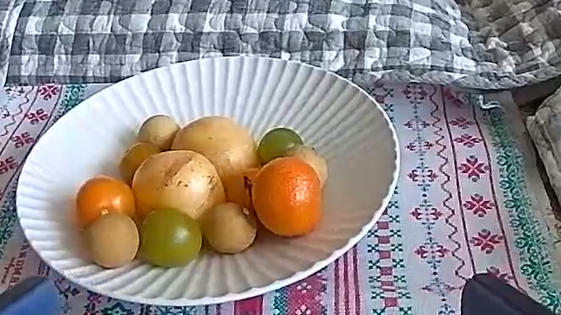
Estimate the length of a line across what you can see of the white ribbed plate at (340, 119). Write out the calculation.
Real size ≈ 20.8 cm
Edges: (17, 213), (398, 149)
Size in pixels = sqrt((398 - 17)^2 + (213 - 149)^2) = 386 px
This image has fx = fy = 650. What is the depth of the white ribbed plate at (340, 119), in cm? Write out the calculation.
Depth = focal length * real size / size in pixels = 650 * 20.8 / 386 = 35.0 cm
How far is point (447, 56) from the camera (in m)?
0.425
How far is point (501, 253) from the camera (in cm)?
32.7
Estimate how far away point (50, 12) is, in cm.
51.0
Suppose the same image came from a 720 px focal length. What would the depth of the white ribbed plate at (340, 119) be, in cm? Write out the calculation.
Depth = focal length * real size / size in pixels = 720 * 20.8 / 386 = 38.8 cm
